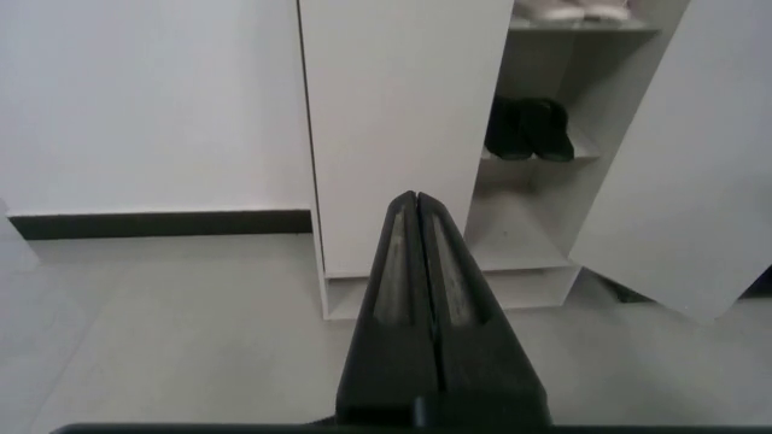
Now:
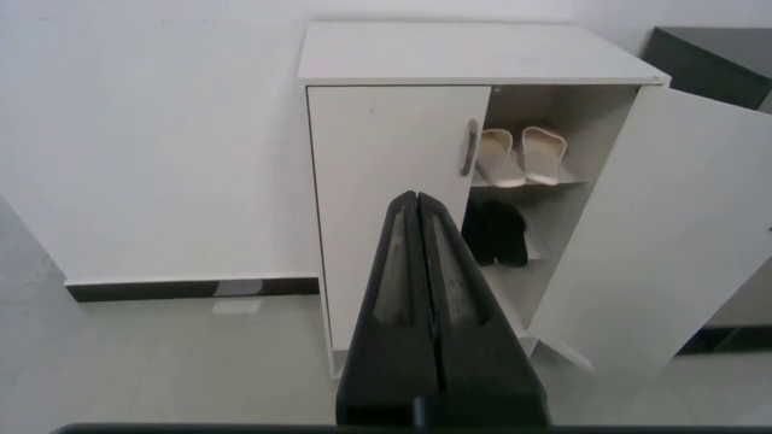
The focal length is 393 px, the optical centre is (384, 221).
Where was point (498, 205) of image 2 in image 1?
[532, 101]
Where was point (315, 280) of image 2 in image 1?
[307, 213]
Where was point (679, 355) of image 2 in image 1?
[743, 298]
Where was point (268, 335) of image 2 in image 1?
[251, 275]
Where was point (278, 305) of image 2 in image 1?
[264, 245]
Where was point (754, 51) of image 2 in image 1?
out of view
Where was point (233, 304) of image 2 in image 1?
[211, 243]
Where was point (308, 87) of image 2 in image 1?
out of view
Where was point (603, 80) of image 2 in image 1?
out of view
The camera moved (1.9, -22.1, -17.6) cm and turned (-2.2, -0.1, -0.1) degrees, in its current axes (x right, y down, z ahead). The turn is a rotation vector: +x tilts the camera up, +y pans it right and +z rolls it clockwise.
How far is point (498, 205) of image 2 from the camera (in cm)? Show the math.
In image 1: (532, 101)
Lens distortion: small
With the camera's turn undone = (532, 101) rotated by (2.2, 0.1, 0.1) degrees = (535, 84)
Parallax in y = 84 - 205 = -121 px
Pixels from centre = 84 - 221 = -137 px
Depth = (focal length * move down - pixels from centre * move ahead) / parallax = (393 * (-22.1) - (-137) * (-17.6)) / (-121) = (-8685.3 - 2411.2) / (-121) = -11096.5 / (-121) = 91.7 cm
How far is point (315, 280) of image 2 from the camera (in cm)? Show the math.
In image 1: (307, 213)
Lens distortion: small
With the camera's turn undone = (307, 213) rotated by (2.2, 0.1, 0.1) degrees = (308, 198)
Parallax in y = 198 - 280 = -82 px
Pixels from centre = 198 - 221 = -23 px
Depth = (focal length * move down - pixels from centre * move ahead) / parallax = (393 * (-22.1) - (-23) * (-17.6)) / (-82) = (-8685.3 - 404.8) / (-82) = -9090.1 / (-82) = 110.9 cm
